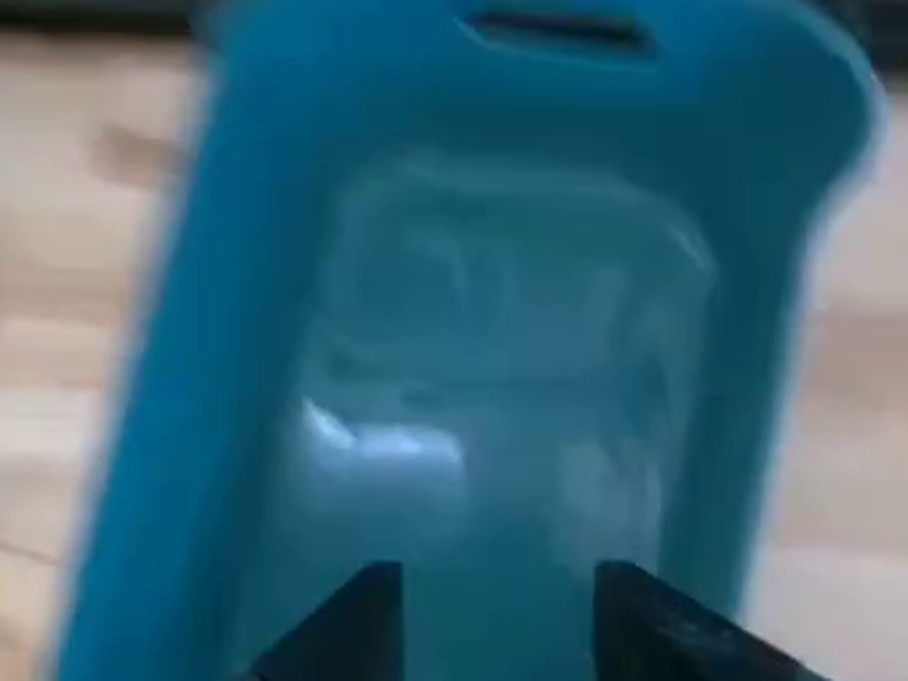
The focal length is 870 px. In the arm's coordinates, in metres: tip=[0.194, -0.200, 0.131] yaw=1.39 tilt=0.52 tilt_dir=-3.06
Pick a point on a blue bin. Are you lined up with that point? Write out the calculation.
Blue bin: at (479, 369)
Spot straight below the gripper: (523, 592)
Gap right in the picture: about -0.012 m
Gap up in the picture: about 0.064 m
Picture right, in the arm's axes = (cos(yaw), sin(yaw)) = (cos(1.39), sin(1.39)) = (0.180, 0.984)
Picture up, in the arm's axes = (-sin(yaw), cos(yaw)) = (-0.984, 0.180)
Move = gap right * picture right + gap up * picture up = -0.012 * (0.180, 0.984) + 0.064 * (-0.984, 0.180) = (-0.065, 0.000) m
New position = tip + move = (0.194, -0.200) + (-0.065, 0.000) = (0.129, -0.200) m
Length of the move = sqrt((-0.065)^2 + 0.000^2) = 0.065 m
Lined up (within 0.02 m)? 0.065 >= 0.02, so no
